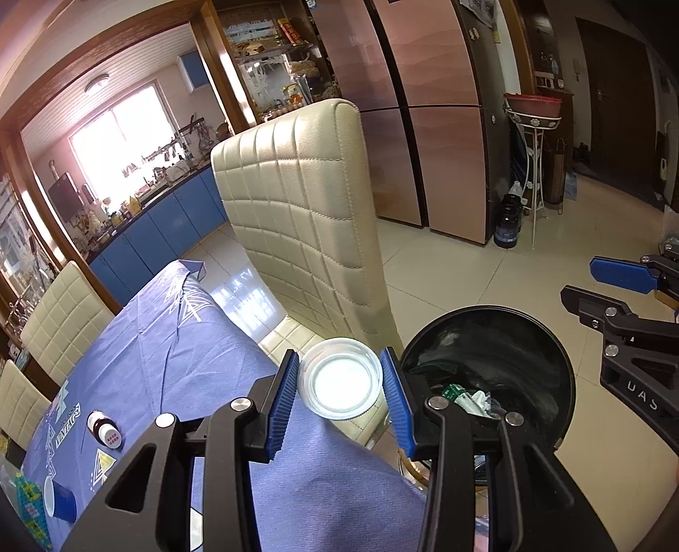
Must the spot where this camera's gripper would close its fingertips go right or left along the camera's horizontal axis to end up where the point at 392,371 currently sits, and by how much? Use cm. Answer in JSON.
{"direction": "right", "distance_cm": 2.1}

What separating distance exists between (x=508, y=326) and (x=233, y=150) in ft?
1.689

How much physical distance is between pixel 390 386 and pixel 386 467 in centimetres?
12.8

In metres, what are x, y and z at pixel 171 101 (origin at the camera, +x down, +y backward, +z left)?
(-2.409, -2.173, 2.169)

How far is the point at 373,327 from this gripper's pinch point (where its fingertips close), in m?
0.260

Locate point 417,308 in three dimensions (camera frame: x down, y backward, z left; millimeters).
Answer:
(92, -1194, -370)

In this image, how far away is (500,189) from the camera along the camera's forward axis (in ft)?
4.060

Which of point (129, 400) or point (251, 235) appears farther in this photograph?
point (251, 235)

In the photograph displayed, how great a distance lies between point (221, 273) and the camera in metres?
2.097

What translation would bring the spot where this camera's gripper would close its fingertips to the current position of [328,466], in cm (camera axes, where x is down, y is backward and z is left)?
(10.0, -3.5, 0.8)

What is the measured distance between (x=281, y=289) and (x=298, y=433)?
434 mm

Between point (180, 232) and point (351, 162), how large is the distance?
3.084m

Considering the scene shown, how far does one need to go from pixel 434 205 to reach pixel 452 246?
0.849ft

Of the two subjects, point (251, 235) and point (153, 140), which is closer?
point (251, 235)

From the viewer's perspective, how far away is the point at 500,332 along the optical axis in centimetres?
30.3

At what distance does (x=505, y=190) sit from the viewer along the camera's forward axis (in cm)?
132.5

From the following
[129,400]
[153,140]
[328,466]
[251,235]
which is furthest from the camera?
[153,140]

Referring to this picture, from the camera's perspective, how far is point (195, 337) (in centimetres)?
32.0

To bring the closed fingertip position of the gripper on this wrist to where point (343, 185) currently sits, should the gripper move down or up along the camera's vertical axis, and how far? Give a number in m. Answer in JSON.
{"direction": "up", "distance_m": 0.137}

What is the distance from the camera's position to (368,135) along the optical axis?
1.365m

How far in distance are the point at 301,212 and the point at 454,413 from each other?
12.12 inches

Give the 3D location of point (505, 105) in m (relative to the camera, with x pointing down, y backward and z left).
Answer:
(-0.963, -0.905, -0.874)

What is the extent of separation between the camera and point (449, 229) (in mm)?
1447

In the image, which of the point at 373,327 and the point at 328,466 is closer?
the point at 328,466

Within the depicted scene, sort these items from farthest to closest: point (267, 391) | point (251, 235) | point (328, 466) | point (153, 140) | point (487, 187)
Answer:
point (153, 140)
point (487, 187)
point (251, 235)
point (328, 466)
point (267, 391)

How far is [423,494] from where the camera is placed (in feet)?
0.464

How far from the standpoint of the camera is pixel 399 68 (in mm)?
901
